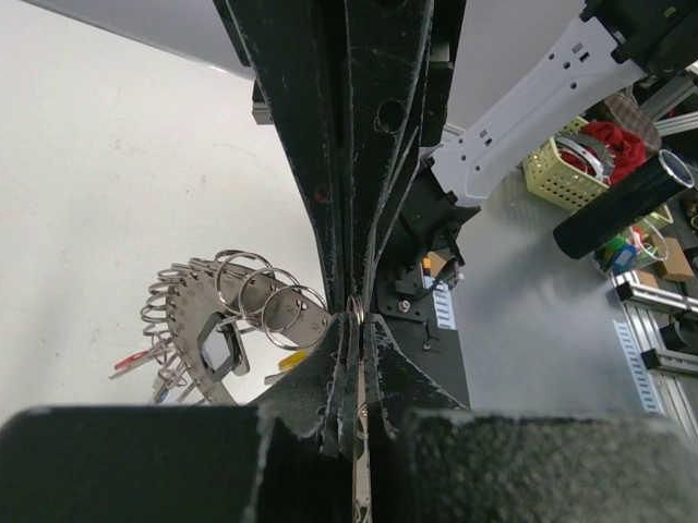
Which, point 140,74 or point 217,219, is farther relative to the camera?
point 140,74

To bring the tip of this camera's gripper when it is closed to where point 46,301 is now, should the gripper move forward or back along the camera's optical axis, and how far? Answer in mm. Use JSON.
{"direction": "forward", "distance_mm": 259}

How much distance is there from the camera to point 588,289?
2.552 ft

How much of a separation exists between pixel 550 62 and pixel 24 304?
50.4 centimetres

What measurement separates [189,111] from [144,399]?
35.7 centimetres

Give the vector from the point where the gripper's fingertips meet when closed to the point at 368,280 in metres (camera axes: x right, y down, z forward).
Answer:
(0.002, -0.013, 0.014)

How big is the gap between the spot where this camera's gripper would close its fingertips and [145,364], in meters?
0.33

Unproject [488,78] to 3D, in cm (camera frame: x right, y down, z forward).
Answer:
(22.8, -29.9, 76.8)

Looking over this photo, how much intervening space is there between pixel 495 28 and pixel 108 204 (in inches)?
22.93

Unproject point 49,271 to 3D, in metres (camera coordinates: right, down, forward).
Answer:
(-0.263, 0.009, 0.422)

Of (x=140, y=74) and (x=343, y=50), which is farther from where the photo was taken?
(x=140, y=74)

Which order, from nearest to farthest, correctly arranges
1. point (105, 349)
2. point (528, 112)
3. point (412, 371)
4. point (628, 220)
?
point (412, 371)
point (105, 349)
point (528, 112)
point (628, 220)

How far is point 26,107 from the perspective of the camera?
0.50 metres

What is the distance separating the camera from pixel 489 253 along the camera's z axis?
709 millimetres

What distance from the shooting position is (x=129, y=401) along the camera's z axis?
0.40 m

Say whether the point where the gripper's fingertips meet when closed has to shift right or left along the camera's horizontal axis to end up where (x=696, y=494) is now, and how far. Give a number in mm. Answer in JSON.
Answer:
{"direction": "right", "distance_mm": 18}

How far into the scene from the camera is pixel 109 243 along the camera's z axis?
460mm

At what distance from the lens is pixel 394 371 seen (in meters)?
0.09

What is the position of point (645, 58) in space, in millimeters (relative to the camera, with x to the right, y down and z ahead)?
(240, -165, 373)

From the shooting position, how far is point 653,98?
9.085 ft

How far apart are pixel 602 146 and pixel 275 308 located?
878mm

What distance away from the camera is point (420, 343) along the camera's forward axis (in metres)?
0.56

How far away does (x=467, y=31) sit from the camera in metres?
0.70

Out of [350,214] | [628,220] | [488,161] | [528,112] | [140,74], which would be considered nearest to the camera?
[350,214]

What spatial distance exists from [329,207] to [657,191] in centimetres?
69.8

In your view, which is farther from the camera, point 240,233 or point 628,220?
point 628,220

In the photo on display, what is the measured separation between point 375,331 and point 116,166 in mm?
475
